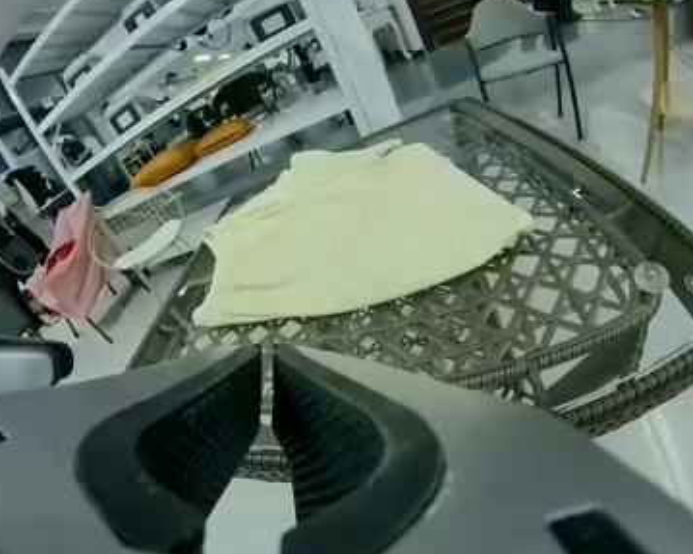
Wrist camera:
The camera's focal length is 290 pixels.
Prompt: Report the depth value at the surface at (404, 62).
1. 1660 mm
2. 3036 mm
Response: 2. 3036 mm

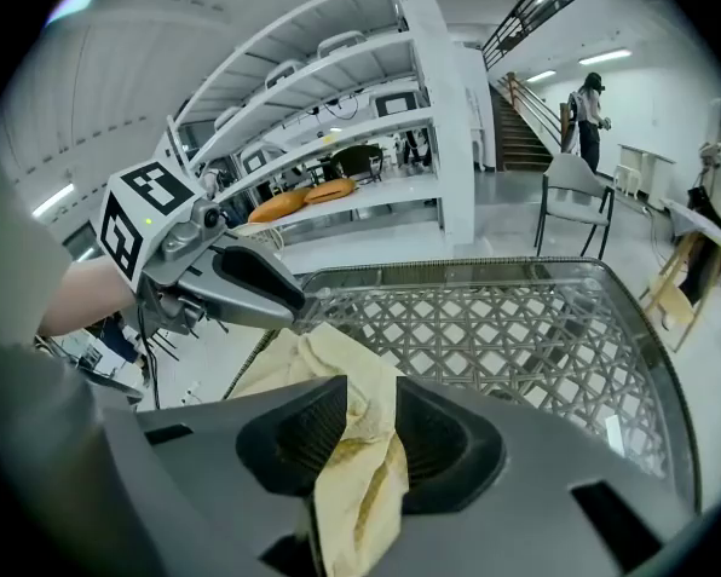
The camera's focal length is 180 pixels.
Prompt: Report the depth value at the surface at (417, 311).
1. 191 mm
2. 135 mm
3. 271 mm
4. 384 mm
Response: 3. 271 mm

